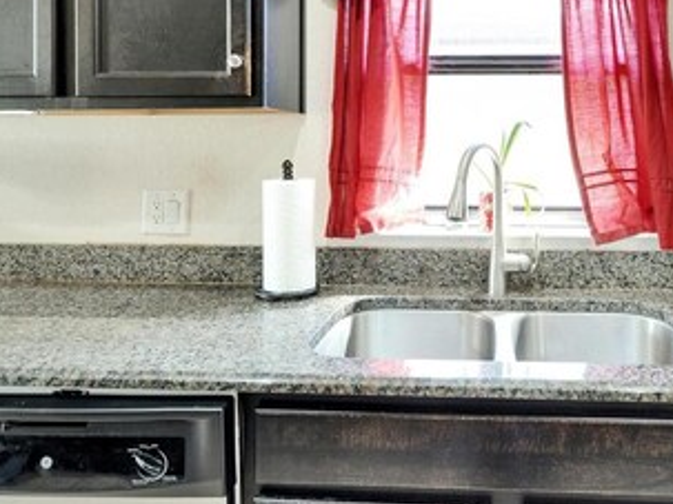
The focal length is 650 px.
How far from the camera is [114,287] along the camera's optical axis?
1913mm

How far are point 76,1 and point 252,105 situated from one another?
0.45m

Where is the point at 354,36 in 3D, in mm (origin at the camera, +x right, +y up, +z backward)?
(50, 584, -1711)

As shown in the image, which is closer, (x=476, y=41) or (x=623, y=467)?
(x=623, y=467)

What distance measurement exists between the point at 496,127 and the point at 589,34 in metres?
0.37

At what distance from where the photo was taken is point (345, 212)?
5.81 feet

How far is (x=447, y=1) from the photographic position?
1745mm

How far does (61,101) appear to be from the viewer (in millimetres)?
1583

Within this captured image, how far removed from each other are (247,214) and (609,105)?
1.04 meters

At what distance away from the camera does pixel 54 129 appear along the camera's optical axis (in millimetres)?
1992

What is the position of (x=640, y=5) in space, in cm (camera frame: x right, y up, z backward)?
(79, 64, -151)

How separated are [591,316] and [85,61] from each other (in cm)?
133

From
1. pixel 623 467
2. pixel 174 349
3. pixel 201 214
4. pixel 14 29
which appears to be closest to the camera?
pixel 623 467

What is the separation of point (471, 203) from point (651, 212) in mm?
499

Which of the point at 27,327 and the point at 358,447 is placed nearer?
the point at 358,447

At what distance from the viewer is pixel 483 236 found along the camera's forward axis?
1740 millimetres

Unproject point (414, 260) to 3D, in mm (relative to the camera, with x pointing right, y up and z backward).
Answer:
(217, -21, -1760)

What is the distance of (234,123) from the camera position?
6.14 feet

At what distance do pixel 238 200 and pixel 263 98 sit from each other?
1.47 ft

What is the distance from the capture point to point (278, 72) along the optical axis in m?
1.60

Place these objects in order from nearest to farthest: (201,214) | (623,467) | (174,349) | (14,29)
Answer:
1. (623,467)
2. (174,349)
3. (14,29)
4. (201,214)

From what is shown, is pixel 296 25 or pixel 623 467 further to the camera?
pixel 296 25

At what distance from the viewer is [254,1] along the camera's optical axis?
1459 mm
